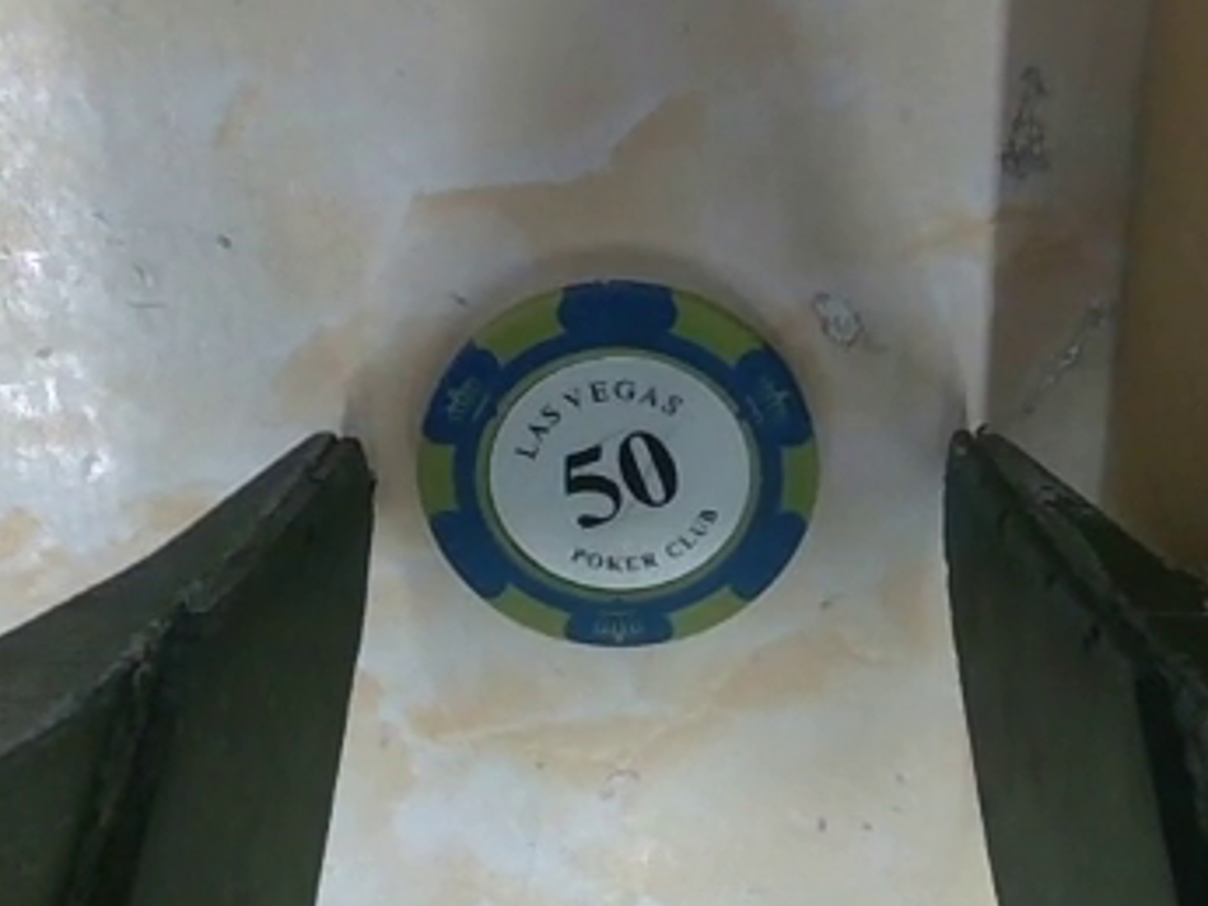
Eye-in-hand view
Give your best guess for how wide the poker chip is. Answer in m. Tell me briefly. Best guess: 0.040 meters.
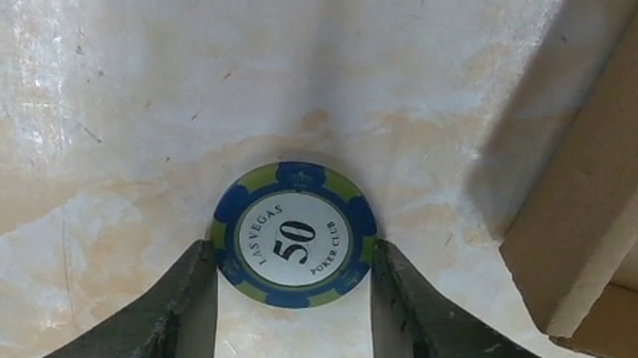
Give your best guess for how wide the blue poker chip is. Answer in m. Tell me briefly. Best guess: 0.039 meters.
